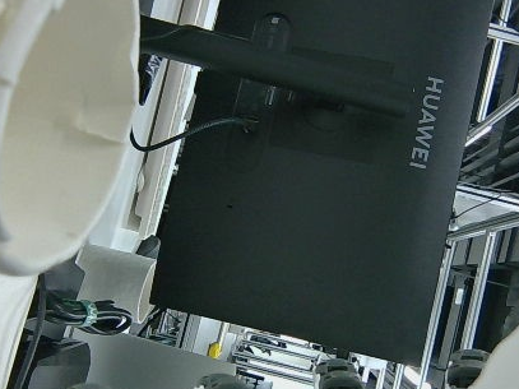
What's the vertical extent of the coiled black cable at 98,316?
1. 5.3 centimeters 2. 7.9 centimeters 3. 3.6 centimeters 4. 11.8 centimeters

1

